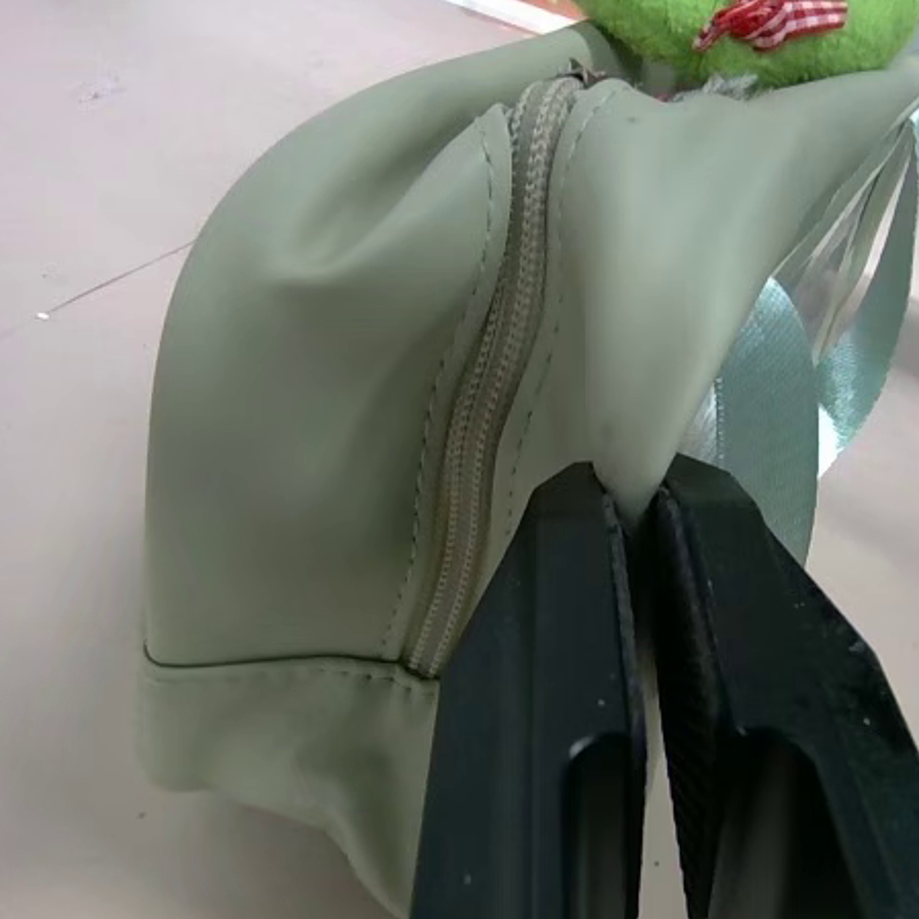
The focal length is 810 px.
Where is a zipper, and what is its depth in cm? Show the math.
Location: (500, 355)
Endpoints: (433, 675), (551, 81)
Size in pixels = sqrt((551 - 433)**2 + (675 - 81)**2) = 606 px
Physical size ~ 8.7 cm
Depth = focal length * physical size / size in pixels = 810 * 8.7 / 606 = 11.6 cm
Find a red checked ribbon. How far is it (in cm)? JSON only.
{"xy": [768, 21], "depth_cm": 14.0}
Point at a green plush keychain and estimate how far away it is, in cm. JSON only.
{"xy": [842, 11], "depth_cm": 14.3}
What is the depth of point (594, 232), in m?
0.098
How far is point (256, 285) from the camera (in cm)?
10.0
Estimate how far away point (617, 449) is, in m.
0.087
